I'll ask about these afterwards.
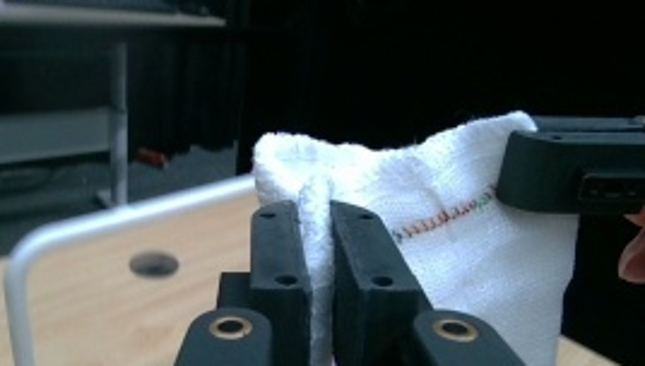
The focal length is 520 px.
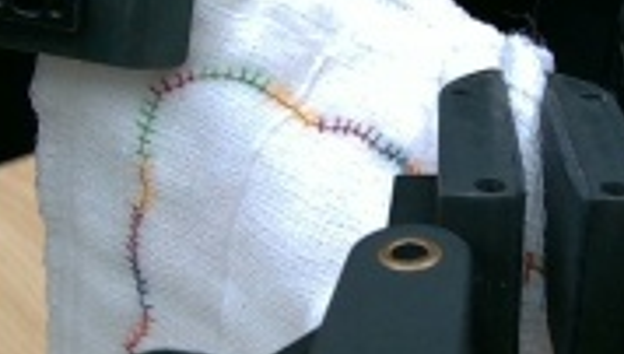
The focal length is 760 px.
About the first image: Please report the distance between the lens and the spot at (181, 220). Close to 594 mm.
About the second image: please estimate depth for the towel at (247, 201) About 150 mm.
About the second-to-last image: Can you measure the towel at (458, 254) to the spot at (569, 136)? Somewhere around 49 mm.
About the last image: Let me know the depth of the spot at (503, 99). Somewhere near 102 mm.
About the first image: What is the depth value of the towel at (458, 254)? Around 163 mm.
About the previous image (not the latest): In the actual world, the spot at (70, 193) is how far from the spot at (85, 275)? About 1687 mm apart.
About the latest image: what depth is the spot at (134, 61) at Around 150 mm.
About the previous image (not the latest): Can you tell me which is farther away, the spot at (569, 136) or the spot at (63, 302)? The spot at (63, 302) is the more distant one.
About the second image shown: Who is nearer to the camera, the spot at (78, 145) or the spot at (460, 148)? That would be the spot at (460, 148).
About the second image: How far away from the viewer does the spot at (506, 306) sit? Roughly 79 mm.
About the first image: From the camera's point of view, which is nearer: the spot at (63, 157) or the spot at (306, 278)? The nearer one is the spot at (306, 278).
